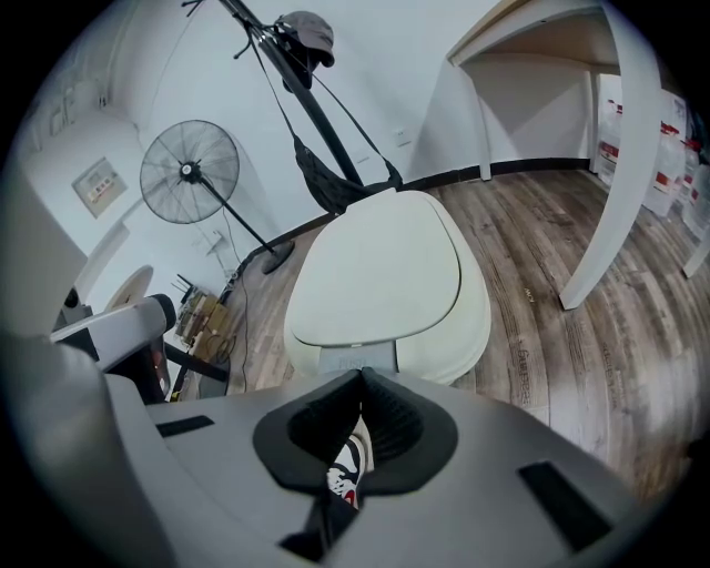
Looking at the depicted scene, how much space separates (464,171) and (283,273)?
1508 mm

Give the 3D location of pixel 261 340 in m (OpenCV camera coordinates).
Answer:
(-0.583, 0.326, 0.922)

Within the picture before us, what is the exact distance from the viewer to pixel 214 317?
4.485ft

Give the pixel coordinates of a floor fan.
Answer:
(190, 172)

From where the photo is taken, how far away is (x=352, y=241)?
0.213 m

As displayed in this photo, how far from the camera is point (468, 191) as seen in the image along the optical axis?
83.2 centimetres

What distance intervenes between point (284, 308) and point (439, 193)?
1234 mm

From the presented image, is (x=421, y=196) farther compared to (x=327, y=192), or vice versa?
(x=327, y=192)

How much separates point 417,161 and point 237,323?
1.778 m

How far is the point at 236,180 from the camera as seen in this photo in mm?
1025

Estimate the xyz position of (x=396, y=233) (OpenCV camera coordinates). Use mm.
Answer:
(44, -59, 181)

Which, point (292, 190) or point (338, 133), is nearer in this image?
point (338, 133)

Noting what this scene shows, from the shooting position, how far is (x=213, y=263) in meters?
1.643

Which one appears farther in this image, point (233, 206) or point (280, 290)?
point (233, 206)

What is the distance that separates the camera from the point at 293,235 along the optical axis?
5.390 feet

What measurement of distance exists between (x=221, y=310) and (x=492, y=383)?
6.718 feet

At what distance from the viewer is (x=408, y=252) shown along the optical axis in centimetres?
15.7

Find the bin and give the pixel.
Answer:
(388, 279)

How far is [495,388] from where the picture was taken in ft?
1.086
